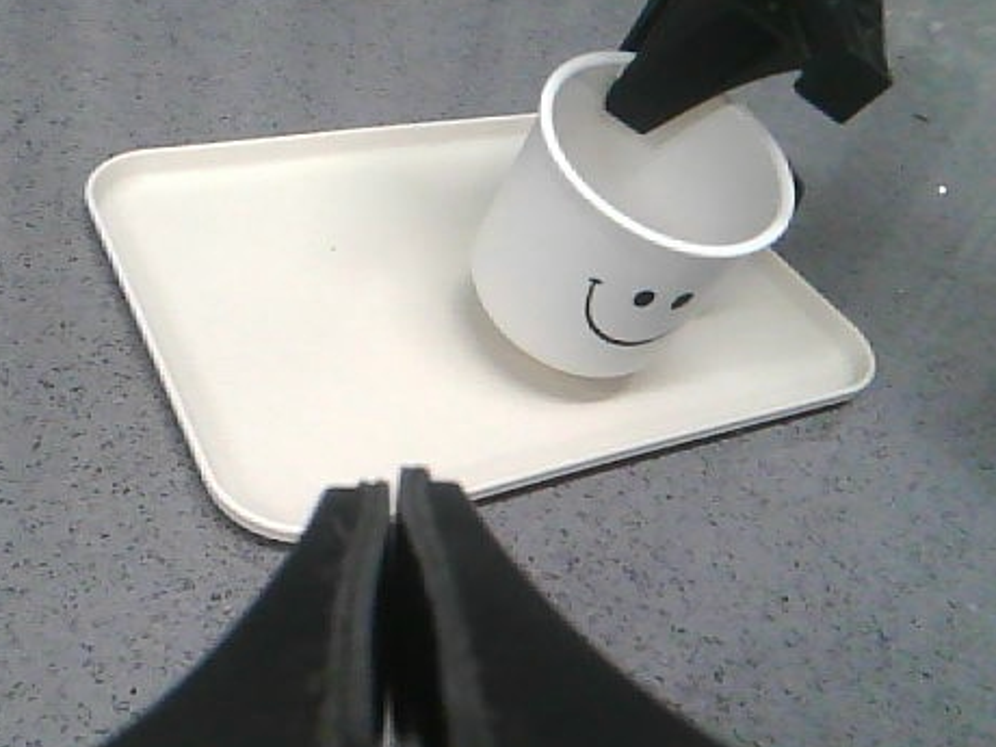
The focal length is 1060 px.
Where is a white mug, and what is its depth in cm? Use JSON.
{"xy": [613, 226], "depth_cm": 34.3}
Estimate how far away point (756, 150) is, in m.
0.383
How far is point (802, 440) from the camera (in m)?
0.432
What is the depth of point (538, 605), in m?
0.090
